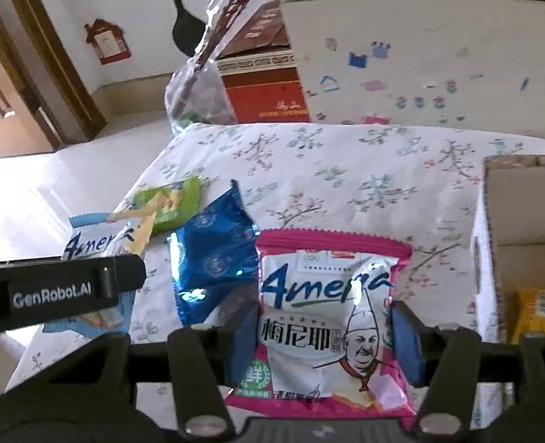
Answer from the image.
I'm trying to figure out how much farther back the spot at pixel (17,299) is than the spot at pixel (435,401). Any idea, in m? Leave out the unit. -> 0.029
Which one is more distant from the lens: the spot at pixel (44,69) or the spot at pixel (226,228)? -> spot at pixel (44,69)
How far is the spot at pixel (420,249) from me, looking through this camera, in m? Leave out the unit. -> 0.273
Give me the range from the camera to the spot at pixel (435,32). Give it in m. Leave out the unit. -> 0.283
Say how far the spot at pixel (226,228) is from the spot at pixel (435,401). Give it in m. Leave out the unit. -> 0.235
Camera-to-spot at pixel (492,92) range, in m? Leave out the unit. -> 0.299
Give the 3D distance separating the spot at pixel (17,299) and the spot at pixel (44,69). Give it in m. Leave out the unit. -> 1.224
